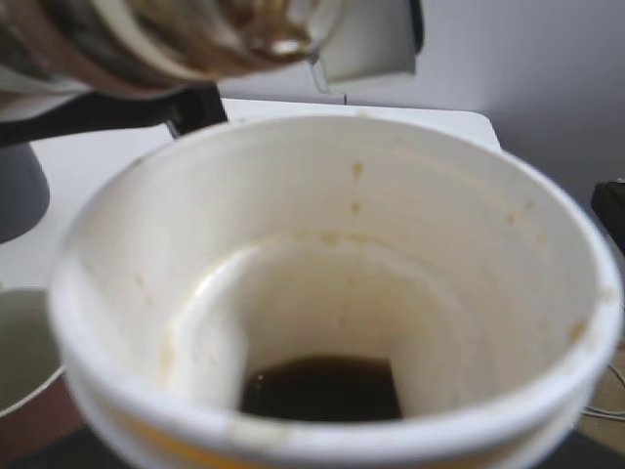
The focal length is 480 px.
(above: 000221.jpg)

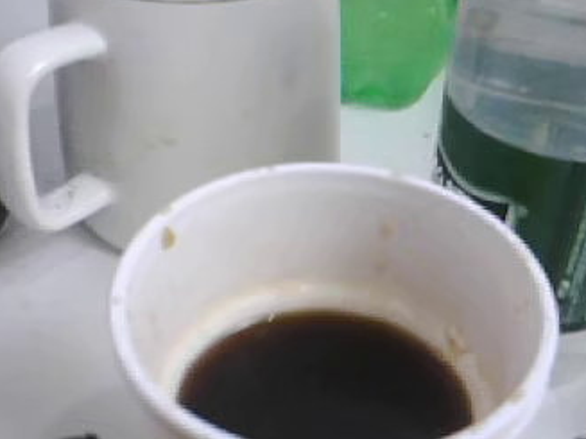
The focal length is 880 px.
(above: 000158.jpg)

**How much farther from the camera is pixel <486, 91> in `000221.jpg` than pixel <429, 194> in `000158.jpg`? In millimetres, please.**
477 millimeters

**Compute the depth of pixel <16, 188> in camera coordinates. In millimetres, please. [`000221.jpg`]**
391 millimeters

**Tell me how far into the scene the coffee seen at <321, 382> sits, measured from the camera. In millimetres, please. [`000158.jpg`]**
160 millimeters

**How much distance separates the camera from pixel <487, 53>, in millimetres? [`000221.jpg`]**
612 millimeters

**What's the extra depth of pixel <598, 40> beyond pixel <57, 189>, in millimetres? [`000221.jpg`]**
121 millimeters

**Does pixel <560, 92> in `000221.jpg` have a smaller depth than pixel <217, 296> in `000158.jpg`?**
no

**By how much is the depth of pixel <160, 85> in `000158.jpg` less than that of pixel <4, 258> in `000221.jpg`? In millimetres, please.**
147 millimeters

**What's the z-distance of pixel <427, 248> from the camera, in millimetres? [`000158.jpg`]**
166 millimeters

